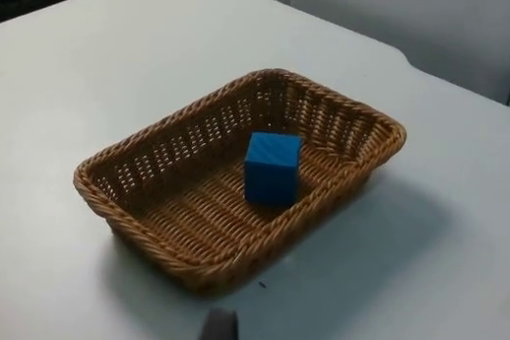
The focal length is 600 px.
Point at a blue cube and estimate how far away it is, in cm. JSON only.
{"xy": [274, 170], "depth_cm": 57.2}
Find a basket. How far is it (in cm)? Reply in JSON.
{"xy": [148, 233], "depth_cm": 49.3}
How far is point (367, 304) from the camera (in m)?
0.517
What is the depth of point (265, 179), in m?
0.583
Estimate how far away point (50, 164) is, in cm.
67.4
